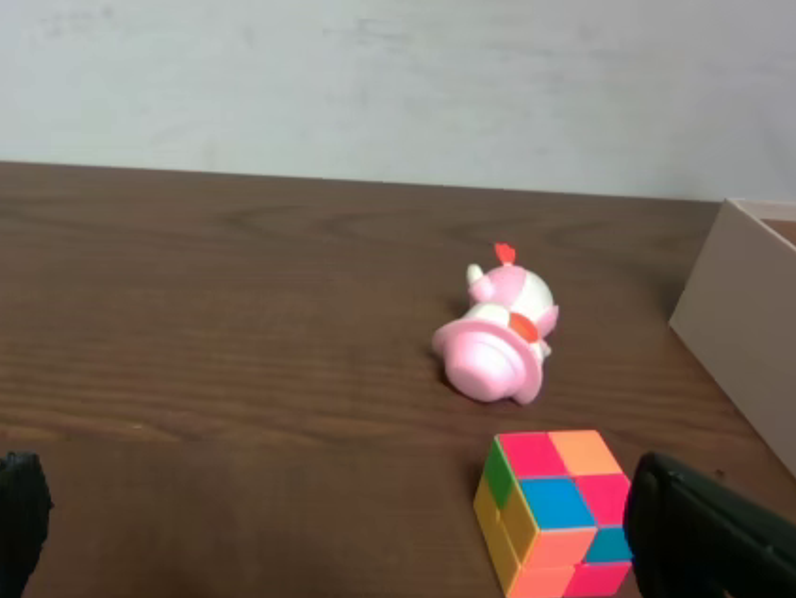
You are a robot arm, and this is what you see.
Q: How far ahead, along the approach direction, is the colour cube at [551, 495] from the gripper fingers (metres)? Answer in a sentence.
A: The fingertips would come level with the colour cube at [551, 495] after a forward move of 0.110 m.
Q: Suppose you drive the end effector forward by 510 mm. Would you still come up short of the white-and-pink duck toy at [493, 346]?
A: No
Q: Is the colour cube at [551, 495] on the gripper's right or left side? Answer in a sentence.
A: Aligning the TCP with the colour cube at [551, 495] requires a shift to the right.
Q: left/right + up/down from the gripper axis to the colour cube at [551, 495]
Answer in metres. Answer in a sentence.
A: In the gripper's frame, pointing the fingers straight at the colour cube at [551, 495] calls for a shift of 0.091 m right and 0.117 m down.
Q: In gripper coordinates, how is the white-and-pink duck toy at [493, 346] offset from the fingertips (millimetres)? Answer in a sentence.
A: The TCP reaches the white-and-pink duck toy at [493, 346] after a tool-frame translation of 92 mm right, 115 mm down and 216 mm forward.
